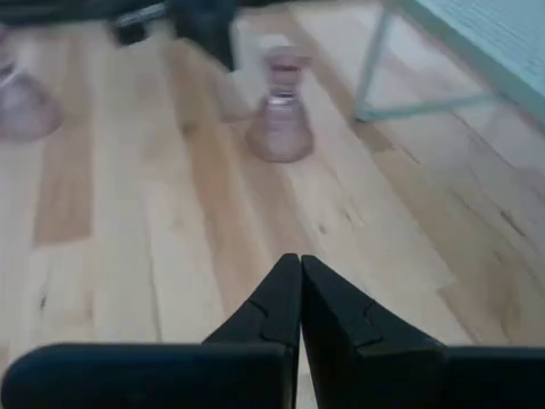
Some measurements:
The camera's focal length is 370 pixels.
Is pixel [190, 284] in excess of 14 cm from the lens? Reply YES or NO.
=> YES
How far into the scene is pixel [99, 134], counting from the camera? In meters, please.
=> 0.373
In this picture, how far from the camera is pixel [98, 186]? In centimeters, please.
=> 32.7
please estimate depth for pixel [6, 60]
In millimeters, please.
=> 330
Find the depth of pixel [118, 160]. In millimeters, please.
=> 349
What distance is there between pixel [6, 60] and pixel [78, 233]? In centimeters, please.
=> 18.0
